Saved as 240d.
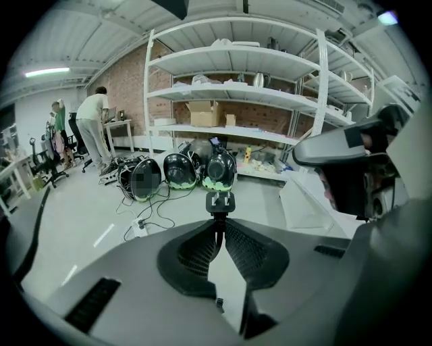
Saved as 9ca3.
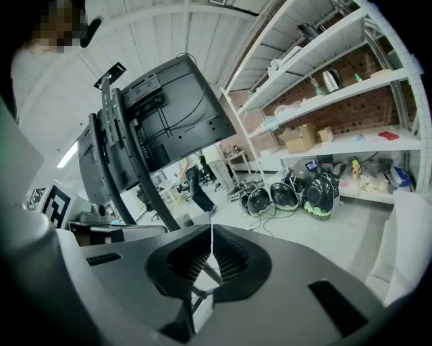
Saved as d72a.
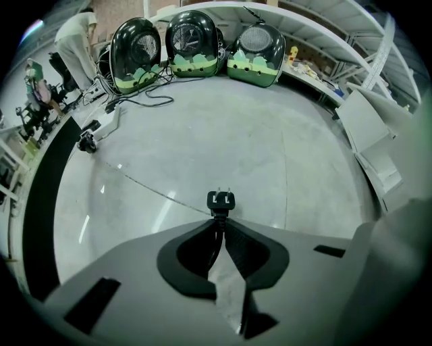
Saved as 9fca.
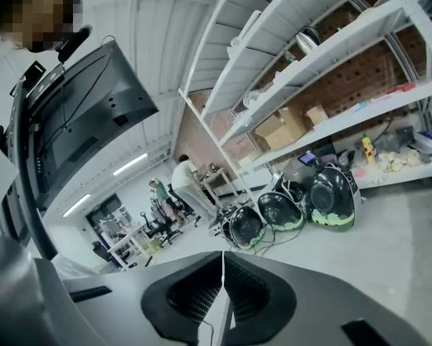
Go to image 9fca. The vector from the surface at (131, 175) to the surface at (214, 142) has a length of 4.068 metres.
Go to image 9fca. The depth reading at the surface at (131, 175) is 4.849 metres.
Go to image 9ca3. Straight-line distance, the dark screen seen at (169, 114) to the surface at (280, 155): 1.345 metres.
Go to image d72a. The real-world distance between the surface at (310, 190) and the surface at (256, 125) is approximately 0.213 metres.
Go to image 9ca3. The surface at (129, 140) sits 0.360 metres from the camera.
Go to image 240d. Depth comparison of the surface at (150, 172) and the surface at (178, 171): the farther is the surface at (178, 171).
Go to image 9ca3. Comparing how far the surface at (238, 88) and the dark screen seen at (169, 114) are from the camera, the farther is the surface at (238, 88).
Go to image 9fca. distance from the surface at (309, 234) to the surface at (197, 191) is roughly 1.736 metres
